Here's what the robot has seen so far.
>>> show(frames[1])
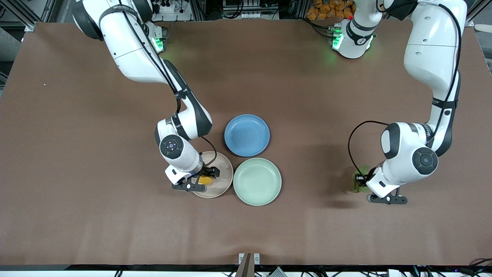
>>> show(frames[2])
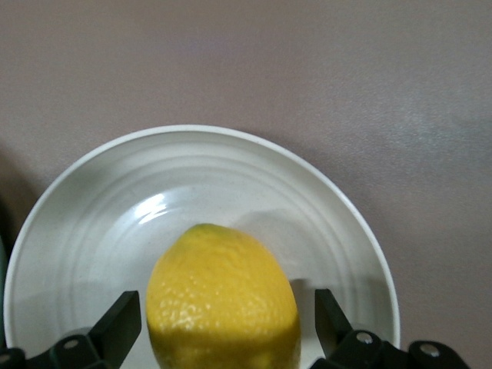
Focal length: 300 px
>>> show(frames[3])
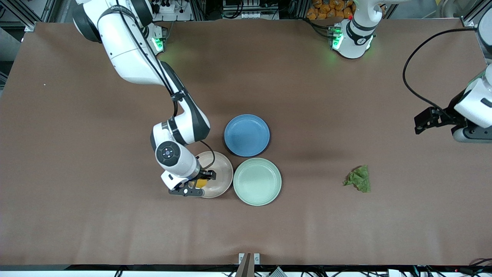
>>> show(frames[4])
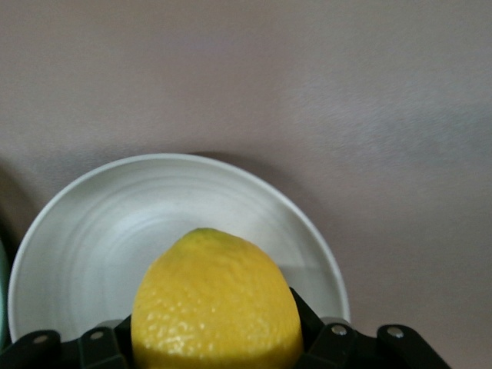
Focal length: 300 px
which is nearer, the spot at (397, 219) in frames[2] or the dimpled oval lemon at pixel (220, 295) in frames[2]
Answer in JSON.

{"estimate": "dimpled oval lemon at pixel (220, 295) in frames[2]"}

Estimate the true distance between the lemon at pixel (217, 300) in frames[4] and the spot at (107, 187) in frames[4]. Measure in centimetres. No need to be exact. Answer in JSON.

{"estimate_cm": 9}

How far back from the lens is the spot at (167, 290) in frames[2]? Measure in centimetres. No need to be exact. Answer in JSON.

{"estimate_cm": 11}

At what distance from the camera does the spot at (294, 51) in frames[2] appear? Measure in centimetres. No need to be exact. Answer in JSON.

{"estimate_cm": 15}

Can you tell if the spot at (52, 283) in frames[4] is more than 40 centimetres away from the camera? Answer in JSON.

{"estimate": false}

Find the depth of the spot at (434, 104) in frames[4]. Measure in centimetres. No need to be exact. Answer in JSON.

{"estimate_cm": 16}

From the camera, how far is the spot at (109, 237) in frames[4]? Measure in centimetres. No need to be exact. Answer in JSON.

{"estimate_cm": 17}

